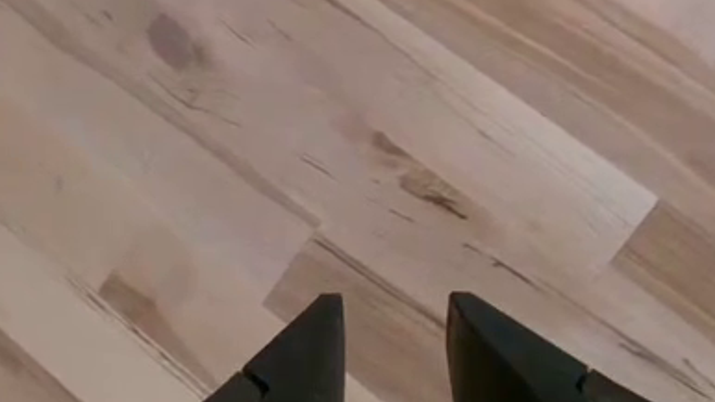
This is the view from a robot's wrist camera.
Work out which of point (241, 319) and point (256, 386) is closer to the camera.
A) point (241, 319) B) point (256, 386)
B
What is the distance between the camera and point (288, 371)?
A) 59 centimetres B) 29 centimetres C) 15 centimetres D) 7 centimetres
D
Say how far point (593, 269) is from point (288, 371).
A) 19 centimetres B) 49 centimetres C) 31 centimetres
A
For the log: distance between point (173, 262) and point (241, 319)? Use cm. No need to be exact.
4 centimetres
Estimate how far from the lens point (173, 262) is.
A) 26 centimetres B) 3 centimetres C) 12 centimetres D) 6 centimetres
A
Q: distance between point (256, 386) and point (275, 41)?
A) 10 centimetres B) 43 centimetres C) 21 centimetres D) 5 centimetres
C
